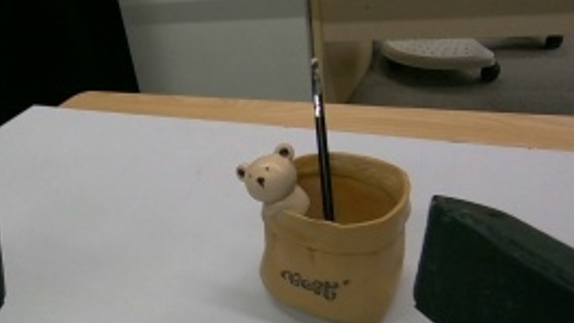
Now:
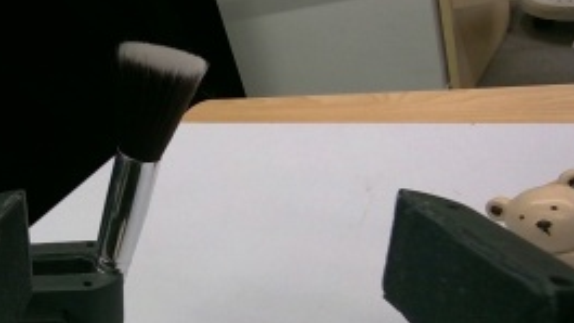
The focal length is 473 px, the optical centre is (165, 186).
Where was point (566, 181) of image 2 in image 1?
[278, 151]
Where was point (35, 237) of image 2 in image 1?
out of view
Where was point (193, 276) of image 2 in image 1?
[41, 236]
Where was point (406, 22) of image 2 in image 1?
[285, 48]
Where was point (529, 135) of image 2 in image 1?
hidden
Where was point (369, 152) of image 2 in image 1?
[206, 144]
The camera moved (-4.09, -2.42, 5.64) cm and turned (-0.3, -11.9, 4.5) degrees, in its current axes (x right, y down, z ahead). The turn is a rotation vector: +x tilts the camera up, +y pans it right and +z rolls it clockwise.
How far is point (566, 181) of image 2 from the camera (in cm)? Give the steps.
Match in image 1: (278, 151)
Lens distortion: small
Corrected for the turn = (278, 151) rotated by (0.3, 11.9, -4.5) degrees = (385, 132)
Parallax in x = 385 − 566 = -181 px
Pixels from centre = 385 − 165 = 220 px
Depth = (focal length × move right − pixels from centre × move ahead) ÷ parallax = (473 × (-4.09) − 220 × 5.64) ÷ (-181) = (-1934.57 − 1240.8) ÷ (-181) = -3175.37 ÷ (-181) = 17.5 cm
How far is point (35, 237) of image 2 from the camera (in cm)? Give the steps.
Match in image 1: out of view, so can't triangulate
Estimated depth ≈ 53.4 cm
